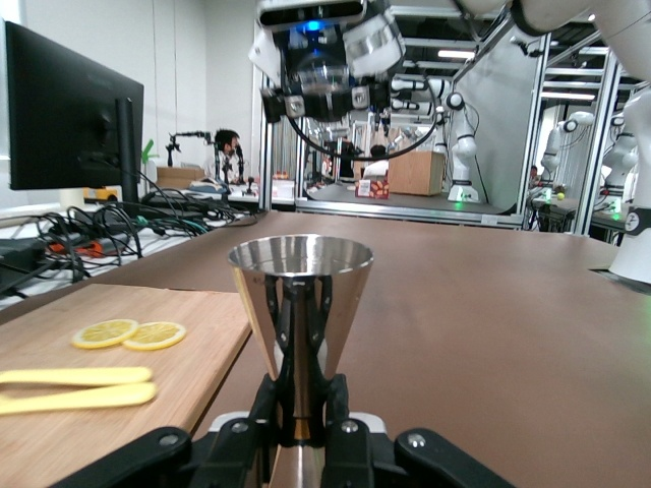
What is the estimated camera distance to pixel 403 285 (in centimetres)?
67.2

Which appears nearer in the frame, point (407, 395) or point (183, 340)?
point (407, 395)

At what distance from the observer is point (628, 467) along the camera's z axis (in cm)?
27.4

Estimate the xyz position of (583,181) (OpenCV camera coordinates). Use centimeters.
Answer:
(92.2, -24.3, 141.6)

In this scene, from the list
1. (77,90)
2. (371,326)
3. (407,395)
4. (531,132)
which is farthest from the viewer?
(531,132)

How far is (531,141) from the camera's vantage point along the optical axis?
79.17 inches

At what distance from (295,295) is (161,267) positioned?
2.129 ft

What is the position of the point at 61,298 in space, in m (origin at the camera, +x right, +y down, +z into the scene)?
(-0.325, 0.061, 0.475)

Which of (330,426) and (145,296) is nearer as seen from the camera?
(330,426)

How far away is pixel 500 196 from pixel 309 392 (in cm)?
253.0

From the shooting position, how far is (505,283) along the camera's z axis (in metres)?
0.727

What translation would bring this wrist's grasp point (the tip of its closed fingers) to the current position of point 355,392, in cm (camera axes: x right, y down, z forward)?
(3.4, 6.4, 18.0)

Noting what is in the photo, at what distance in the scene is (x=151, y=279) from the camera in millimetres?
620

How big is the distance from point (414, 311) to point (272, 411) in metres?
0.444

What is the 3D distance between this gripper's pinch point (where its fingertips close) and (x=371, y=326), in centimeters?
33.3

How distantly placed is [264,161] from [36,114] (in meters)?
0.840

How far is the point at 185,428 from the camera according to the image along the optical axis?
0.871ft

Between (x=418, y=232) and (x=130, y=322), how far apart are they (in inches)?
39.54

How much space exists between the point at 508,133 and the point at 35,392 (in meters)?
2.617

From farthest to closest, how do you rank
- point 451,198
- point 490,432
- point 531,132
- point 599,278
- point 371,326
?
point 451,198
point 531,132
point 599,278
point 371,326
point 490,432

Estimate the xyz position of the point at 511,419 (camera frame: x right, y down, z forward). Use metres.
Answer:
(0.149, 0.140, 0.320)

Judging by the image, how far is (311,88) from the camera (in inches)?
15.33

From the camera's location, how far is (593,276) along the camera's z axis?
82.2cm

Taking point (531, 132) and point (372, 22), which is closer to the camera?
point (372, 22)

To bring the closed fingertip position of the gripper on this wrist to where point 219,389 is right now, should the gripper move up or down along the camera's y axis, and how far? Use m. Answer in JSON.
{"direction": "down", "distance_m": 0.058}

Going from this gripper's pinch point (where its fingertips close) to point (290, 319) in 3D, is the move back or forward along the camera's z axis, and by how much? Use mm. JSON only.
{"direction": "back", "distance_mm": 55}

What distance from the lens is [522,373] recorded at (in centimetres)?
39.6
